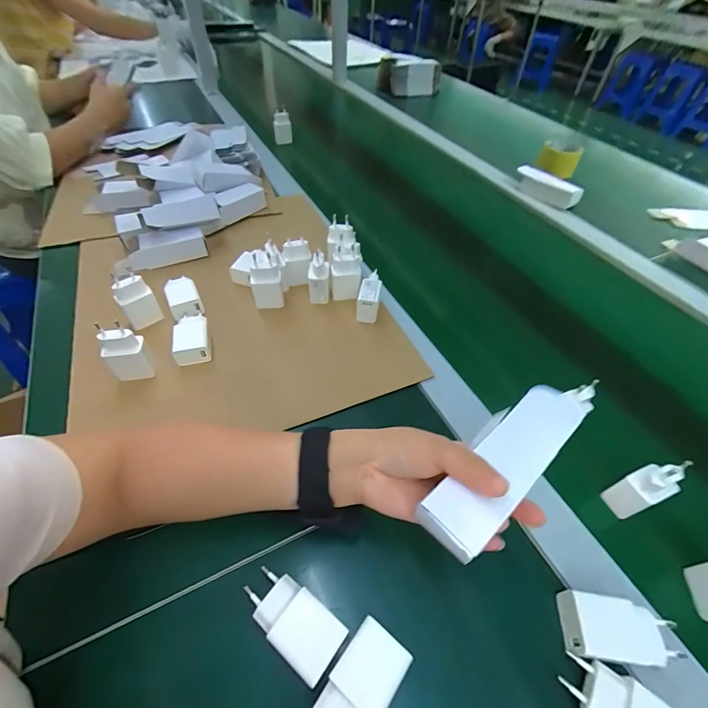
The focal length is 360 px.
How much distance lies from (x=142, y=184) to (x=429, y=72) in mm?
1059

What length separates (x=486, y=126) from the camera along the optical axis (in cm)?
125.6

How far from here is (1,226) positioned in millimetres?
741

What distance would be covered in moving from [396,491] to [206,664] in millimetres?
184

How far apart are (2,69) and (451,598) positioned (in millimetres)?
1162

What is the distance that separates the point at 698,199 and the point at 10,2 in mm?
2096

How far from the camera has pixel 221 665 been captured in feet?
0.85

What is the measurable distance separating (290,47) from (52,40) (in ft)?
2.84

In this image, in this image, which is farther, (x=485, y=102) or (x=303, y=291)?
(x=485, y=102)

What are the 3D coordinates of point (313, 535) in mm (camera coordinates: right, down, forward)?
(-36, 160, 316)

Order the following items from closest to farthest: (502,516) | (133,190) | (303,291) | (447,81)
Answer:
(502,516) < (303,291) < (133,190) < (447,81)

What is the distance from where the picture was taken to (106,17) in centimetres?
118.1

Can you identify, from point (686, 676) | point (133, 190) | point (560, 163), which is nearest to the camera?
point (686, 676)

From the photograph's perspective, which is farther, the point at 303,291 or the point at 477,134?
the point at 477,134

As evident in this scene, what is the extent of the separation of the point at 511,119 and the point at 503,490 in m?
1.42

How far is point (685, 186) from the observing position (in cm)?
72.0

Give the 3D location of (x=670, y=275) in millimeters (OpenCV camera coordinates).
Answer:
(560, -139, 635)

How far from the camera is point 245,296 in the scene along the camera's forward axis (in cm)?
56.1

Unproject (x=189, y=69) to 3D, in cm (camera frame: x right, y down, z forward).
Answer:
(-54.1, -93.8, 118.1)

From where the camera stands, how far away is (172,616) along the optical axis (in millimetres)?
270

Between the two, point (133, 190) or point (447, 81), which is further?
point (447, 81)

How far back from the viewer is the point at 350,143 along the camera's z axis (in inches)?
50.26

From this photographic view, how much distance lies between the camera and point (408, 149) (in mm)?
1273
